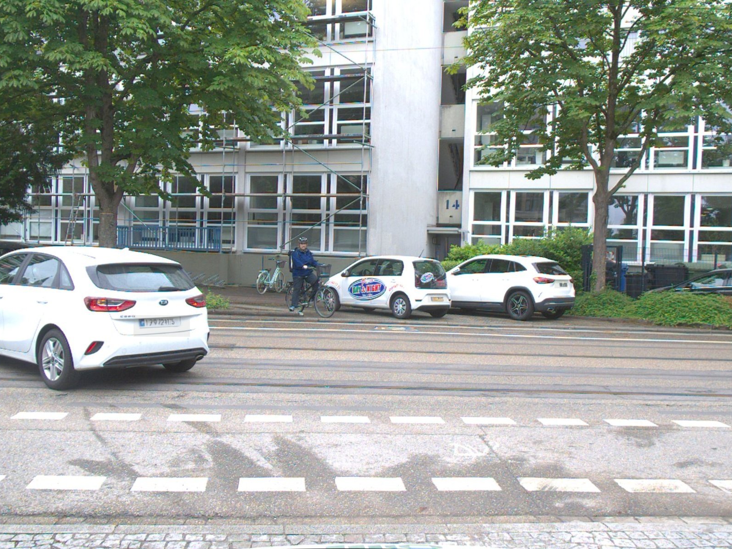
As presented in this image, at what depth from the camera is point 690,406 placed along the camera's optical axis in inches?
321

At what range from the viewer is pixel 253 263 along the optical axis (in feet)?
89.2

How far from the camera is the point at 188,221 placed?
3409 cm

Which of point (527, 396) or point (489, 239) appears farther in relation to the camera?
point (489, 239)

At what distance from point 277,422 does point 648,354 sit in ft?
25.3

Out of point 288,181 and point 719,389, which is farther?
point 288,181

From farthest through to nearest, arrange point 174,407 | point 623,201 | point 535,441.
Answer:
point 623,201 → point 174,407 → point 535,441

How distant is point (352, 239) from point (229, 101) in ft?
26.6

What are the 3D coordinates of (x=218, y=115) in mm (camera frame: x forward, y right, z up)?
(23632, -4753, 4872)

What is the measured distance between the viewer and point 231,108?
19.8 meters

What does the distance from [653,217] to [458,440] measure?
1094 inches

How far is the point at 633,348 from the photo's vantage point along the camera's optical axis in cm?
1296

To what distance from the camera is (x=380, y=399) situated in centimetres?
798

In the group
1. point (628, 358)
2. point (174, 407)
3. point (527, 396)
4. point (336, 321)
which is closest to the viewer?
point (174, 407)

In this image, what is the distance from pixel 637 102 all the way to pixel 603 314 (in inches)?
258

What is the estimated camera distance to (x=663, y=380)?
383 inches

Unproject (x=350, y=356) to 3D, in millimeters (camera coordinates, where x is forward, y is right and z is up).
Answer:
(10883, -228, -1144)

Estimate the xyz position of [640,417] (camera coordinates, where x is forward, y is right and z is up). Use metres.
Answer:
(7.58, 2.78, -1.38)

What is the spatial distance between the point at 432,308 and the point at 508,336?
12.3 feet

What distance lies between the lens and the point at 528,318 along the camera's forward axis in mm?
18674

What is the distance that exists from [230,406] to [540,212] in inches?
1232

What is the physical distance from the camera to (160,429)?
654 centimetres
